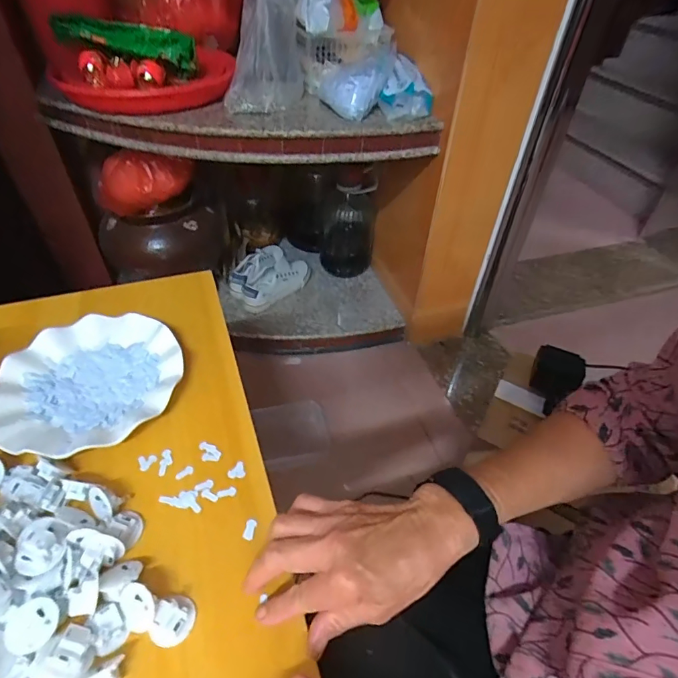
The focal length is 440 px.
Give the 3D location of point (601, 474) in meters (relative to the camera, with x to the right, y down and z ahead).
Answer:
(0.218, 0.112, 0.366)

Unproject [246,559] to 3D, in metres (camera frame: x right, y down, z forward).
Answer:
(-0.076, 0.182, 0.365)

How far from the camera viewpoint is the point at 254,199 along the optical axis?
136.6 centimetres

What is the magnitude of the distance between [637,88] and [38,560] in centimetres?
217.1

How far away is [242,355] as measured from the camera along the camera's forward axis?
119.3cm

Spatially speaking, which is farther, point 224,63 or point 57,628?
point 224,63

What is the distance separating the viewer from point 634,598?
0.959 feet

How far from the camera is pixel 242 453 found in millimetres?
434

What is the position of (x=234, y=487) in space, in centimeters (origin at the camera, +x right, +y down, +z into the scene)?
(-9.6, 13.7, 40.8)

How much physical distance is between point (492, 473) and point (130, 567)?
29.4 cm

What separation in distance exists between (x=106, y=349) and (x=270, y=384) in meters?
0.697

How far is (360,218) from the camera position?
4.298ft

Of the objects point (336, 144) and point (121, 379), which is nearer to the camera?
point (121, 379)

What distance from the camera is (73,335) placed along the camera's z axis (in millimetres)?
515

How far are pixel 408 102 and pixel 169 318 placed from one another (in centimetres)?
63.0

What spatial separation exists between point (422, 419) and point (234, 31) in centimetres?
105.9

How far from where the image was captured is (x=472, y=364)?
4.134 feet

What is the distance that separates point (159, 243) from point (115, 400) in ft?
2.382

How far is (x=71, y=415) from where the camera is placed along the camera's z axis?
44.8cm

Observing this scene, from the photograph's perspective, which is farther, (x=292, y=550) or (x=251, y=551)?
(x=251, y=551)

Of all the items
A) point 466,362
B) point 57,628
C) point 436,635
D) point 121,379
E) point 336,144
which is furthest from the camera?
point 466,362

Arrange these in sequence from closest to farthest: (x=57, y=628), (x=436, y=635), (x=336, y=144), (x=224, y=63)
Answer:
(x=57, y=628), (x=436, y=635), (x=336, y=144), (x=224, y=63)

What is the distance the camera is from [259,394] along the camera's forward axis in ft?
3.862
